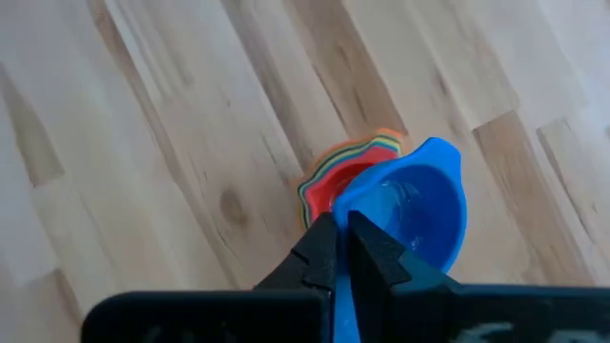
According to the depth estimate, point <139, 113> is 10.1 inches from the camera.
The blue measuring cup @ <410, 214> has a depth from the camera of 5.2 inches.
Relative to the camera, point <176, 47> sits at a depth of 10.0 inches.
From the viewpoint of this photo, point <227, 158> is 10.0 inches away.
